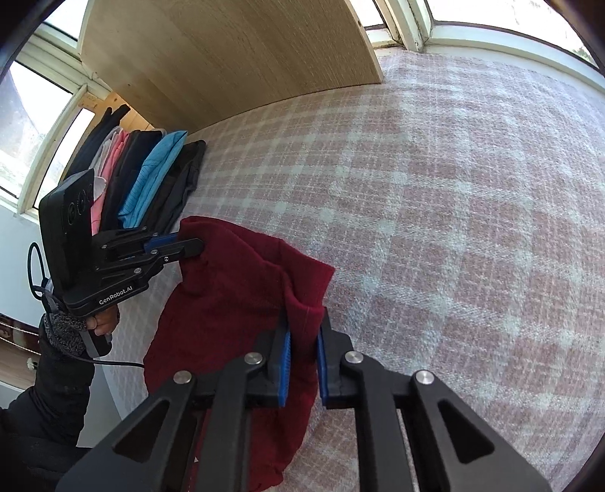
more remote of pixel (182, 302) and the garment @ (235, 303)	Pixel (182, 302).
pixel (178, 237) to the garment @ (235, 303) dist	96 mm.
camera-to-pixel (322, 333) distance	95 mm.
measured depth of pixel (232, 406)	53 mm.
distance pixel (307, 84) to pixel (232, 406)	319 mm.
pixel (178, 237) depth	209 mm.
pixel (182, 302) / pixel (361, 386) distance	199 mm.
